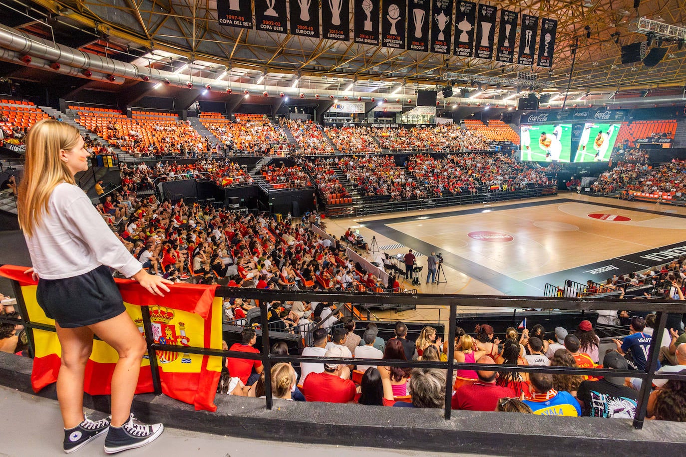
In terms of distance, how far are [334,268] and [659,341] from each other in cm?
878

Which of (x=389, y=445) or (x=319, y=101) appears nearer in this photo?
(x=389, y=445)

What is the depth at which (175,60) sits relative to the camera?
1955cm

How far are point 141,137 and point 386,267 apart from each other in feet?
60.6

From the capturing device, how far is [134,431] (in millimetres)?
1904

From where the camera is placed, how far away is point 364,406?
2.14 m

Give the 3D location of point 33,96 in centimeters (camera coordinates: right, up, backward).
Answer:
(-1729, 737, -1969)

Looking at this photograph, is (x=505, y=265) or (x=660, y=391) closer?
(x=660, y=391)

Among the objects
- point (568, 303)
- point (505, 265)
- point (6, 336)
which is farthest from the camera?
point (505, 265)

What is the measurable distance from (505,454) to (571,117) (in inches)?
937

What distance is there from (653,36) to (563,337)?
14.4 m

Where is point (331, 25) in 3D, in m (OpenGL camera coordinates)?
(-0.29, 5.03, -8.73)

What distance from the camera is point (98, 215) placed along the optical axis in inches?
64.6

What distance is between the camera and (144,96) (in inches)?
934

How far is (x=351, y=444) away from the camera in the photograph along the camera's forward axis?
1996 millimetres

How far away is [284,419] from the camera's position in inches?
78.9

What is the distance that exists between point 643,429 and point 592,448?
1.08ft

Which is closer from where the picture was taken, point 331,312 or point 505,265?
point 331,312

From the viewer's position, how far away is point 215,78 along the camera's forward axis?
76.2ft

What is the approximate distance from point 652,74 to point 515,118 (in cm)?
2114

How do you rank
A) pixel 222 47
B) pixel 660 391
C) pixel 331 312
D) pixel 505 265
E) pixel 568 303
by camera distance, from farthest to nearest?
1. pixel 222 47
2. pixel 505 265
3. pixel 331 312
4. pixel 660 391
5. pixel 568 303

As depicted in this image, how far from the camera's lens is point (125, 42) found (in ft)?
54.6

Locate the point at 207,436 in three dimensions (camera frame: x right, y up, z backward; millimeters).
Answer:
(-789, -1210, -2053)
